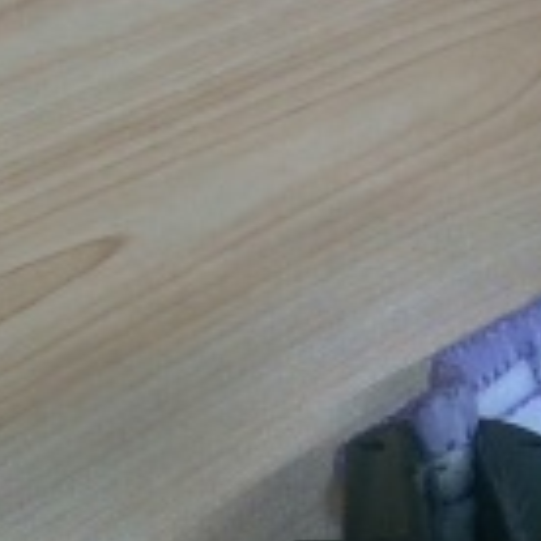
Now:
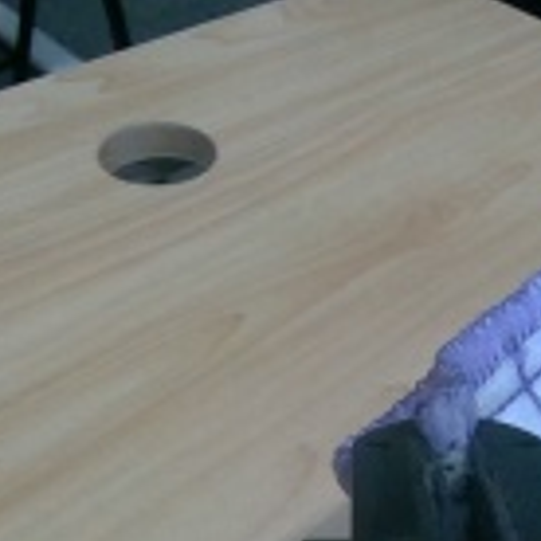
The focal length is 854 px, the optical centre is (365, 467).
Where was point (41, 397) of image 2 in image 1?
[216, 119]
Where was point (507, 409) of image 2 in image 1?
moved
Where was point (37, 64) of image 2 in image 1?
out of view
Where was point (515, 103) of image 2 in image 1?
out of view
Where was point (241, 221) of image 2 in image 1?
out of view
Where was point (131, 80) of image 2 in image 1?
out of view
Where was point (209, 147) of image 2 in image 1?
out of view
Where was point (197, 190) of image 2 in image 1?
out of view
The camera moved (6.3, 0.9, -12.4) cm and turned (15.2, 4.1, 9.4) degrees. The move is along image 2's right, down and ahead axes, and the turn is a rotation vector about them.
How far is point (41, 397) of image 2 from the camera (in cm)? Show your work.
In image 1: (216, 119)
Lens distortion: small
Corrected for the turn = (216, 119) rotated by (-15.2, -4.1, -9.4) degrees = (129, 390)
Shift in x = 129 - 41 = 88 px
Pixels from centre = 129 - 365 = -236 px
Depth = (focal length · move right - pixels from centre · move ahead) / shift = (854 · 6.3 - (-236) · (-12.4)) / 88 = (5380.2 - 2926.4) / 88 = 2453.8 / 88 = 27.9 cm
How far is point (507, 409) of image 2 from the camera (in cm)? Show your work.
In image 1: it moved, so can't triangulate
Estimated depth ≈ 10.7 cm
